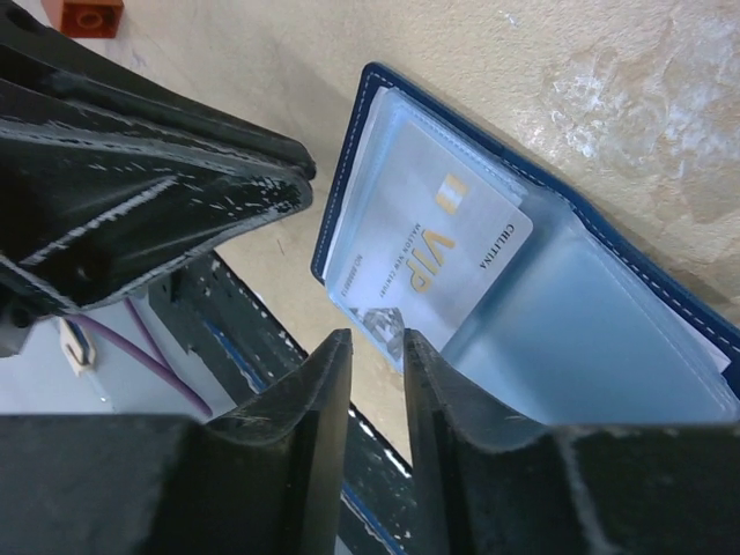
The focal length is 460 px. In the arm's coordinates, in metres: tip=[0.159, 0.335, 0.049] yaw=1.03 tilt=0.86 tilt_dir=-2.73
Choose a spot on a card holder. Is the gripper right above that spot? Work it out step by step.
Card holder: at (451, 239)
Where the gripper would land: (422, 313)
Gap right in the image ≈ 0.012 m
Gap up in the image ≈ 0.031 m
Image right, in the arm's axes = (cos(yaw), sin(yaw)) = (cos(1.03), sin(1.03)) = (0.515, 0.857)
Image up, in the arm's axes = (-sin(yaw), cos(yaw)) = (-0.857, 0.515)
Move = gap right × image right + gap up × image up = 0.012 × (0.515, 0.857) + 0.031 × (-0.857, 0.515) = (-0.020, 0.026) m
Goal = tip + move = (0.159, 0.335) + (-0.020, 0.026) = (0.139, 0.361) m
Distance to move = √((-0.020)² + 0.026²) = 0.033 m
Lined up (within 0.02 m)? 0.033 ≥ 0.02, so no
